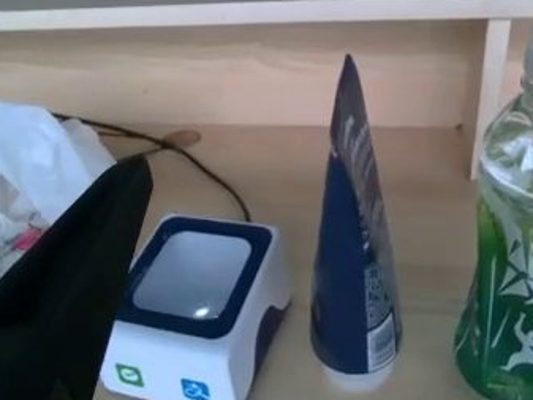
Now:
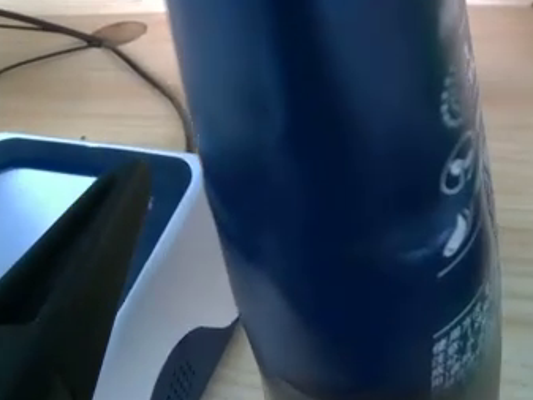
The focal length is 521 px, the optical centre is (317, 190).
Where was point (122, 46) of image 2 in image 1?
[187, 149]
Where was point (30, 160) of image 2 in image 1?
[188, 228]
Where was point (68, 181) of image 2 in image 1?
[211, 239]
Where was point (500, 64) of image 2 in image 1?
[428, 169]
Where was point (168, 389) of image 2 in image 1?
[260, 332]
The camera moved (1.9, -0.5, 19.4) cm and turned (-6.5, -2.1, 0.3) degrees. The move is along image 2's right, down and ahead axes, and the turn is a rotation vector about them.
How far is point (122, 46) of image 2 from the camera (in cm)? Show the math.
Same point in image 1: (187, 149)
Lens distortion: small
With the camera's turn undone = (187, 149) rotated by (6.5, 2.1, -0.3) degrees = (205, 90)
Parallax in x = 205 − 122 = 83 px
Pixels from centre = 205 − 317 = -112 px
Depth = (focal length × move right − pixels from centre × move ahead) ÷ parallax = (521 × 1.9 − (-112) × 19.4) ÷ 83 = (989.9 − (-2172.8)) ÷ 83 = 3162.7 ÷ 83 = 38.1 cm
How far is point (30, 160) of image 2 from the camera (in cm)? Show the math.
Same point in image 1: (188, 228)
Lens distortion: small
With the camera's turn undone = (188, 228) rotated by (6.5, 2.1, -0.3) degrees = (208, 169)
Parallax in x = 208 − 30 = 178 px
Pixels from centre = 208 − 317 = -109 px
Depth = (focal length × move right − pixels from centre × move ahead) ÷ parallax = (521 × 1.9 − (-109) × 19.4) ÷ 178 = (989.9 − (-2114.6)) ÷ 178 = 3104.5 ÷ 178 = 17.4 cm
